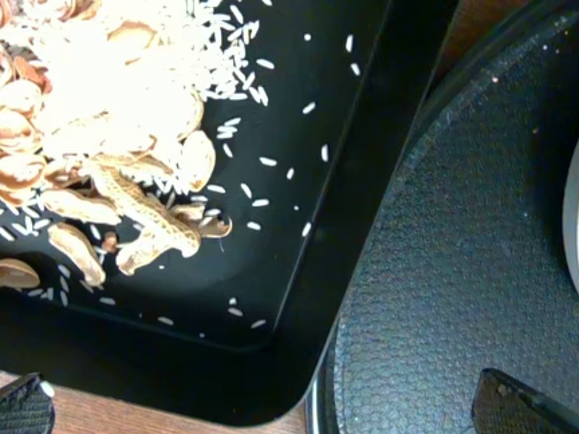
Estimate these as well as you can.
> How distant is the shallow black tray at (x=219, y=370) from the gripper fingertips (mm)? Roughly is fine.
90 millimeters
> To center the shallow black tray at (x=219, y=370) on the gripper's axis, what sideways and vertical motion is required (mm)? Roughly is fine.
left 19 millimeters and down 56 millimeters
